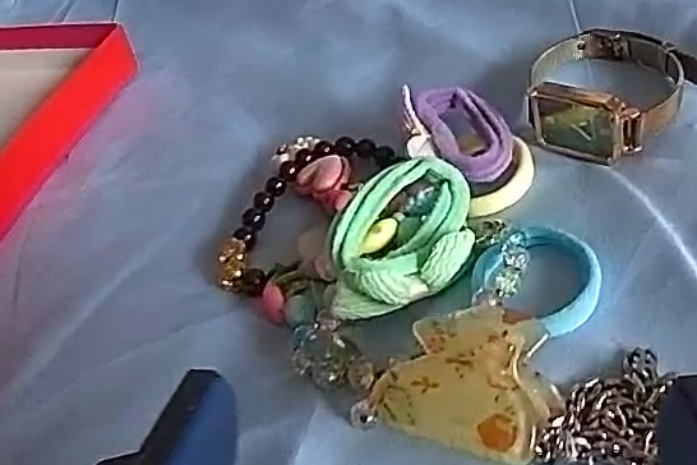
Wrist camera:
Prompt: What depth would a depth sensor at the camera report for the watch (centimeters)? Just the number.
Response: 25.3

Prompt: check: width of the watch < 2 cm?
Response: no

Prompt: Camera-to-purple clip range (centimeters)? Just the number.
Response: 25.8

